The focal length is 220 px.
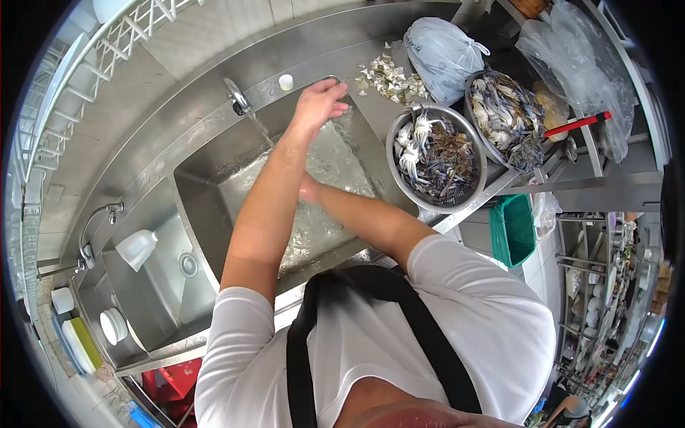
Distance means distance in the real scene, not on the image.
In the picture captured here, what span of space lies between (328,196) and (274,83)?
0.41m

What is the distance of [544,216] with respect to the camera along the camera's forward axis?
89.1 centimetres

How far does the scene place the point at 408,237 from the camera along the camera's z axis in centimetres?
34.3

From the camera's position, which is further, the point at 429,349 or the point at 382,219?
the point at 382,219

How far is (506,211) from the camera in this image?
3.612 feet

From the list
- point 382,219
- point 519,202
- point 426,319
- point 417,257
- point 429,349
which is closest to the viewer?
point 429,349

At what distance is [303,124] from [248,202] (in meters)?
0.15

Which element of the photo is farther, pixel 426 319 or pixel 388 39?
pixel 388 39

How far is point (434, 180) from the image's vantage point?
0.51m

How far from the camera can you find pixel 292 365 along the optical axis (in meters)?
0.18

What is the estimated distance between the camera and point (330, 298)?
0.32m

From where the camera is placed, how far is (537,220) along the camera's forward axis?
0.92 metres

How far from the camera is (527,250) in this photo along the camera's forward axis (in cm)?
109.5

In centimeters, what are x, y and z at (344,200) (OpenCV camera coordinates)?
(0.5, -2.8, 44.4)

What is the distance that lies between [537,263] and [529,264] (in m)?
0.18

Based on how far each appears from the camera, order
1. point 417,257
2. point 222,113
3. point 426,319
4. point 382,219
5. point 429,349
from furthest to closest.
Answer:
point 222,113 > point 382,219 > point 417,257 > point 426,319 > point 429,349

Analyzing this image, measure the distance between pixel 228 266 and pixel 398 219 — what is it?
10.96 inches

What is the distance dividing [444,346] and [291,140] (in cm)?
34.1

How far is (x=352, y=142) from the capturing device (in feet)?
2.69

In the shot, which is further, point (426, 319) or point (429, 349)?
point (426, 319)

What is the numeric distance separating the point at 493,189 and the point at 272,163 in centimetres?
62.7

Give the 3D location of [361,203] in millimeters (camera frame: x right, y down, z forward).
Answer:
(36, -21, 421)

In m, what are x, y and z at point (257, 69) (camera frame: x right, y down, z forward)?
(-0.244, -0.414, 0.491)
